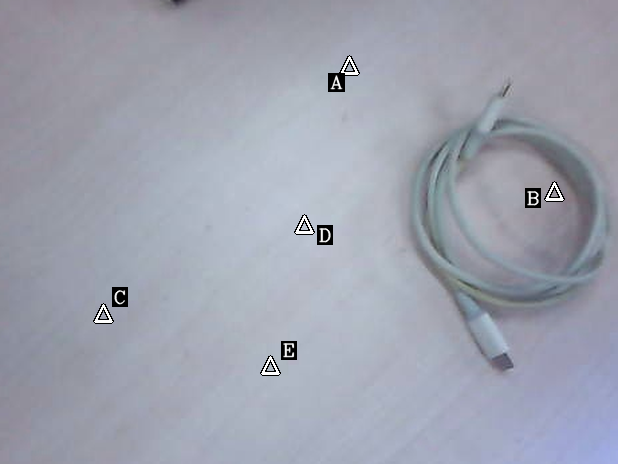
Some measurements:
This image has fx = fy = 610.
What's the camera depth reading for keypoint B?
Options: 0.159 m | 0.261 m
0.261 m
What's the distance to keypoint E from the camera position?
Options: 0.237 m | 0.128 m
0.237 m
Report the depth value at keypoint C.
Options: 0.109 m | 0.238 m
0.238 m
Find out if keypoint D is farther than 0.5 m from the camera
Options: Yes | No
No
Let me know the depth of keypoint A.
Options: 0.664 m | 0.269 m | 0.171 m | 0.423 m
0.269 m
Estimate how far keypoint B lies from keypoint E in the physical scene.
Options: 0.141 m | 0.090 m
0.141 m
